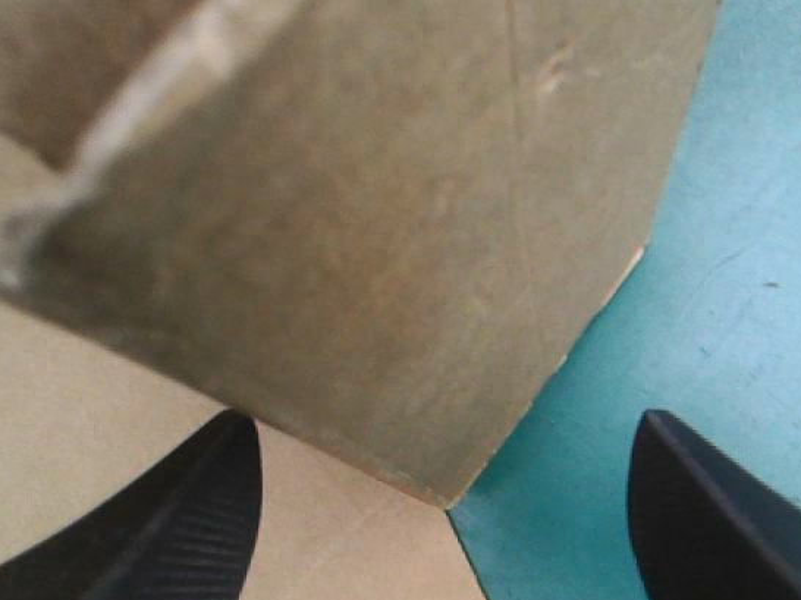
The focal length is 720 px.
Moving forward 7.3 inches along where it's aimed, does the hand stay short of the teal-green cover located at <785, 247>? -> No.
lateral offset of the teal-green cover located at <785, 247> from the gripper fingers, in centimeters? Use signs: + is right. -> 10.2
